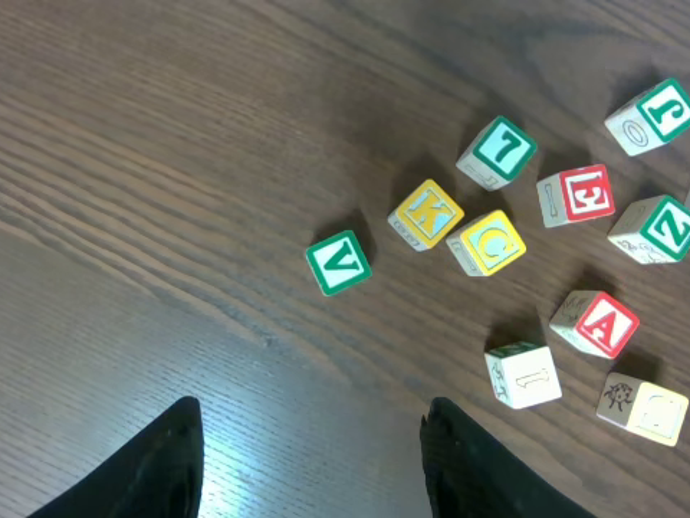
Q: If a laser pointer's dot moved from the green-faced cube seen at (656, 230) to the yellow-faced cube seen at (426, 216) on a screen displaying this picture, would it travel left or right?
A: left
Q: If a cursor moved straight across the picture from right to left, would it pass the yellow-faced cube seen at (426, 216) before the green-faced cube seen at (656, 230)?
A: no
